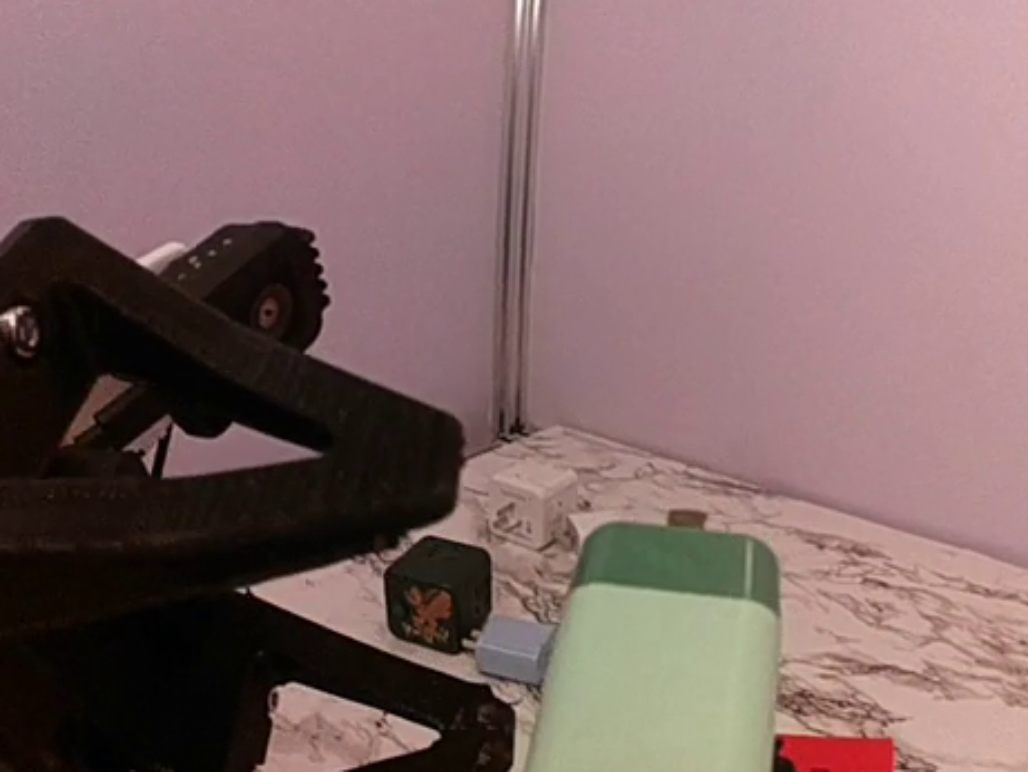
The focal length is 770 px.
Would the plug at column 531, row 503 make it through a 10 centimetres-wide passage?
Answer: yes
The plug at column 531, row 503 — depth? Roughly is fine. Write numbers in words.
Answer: sixty-three centimetres
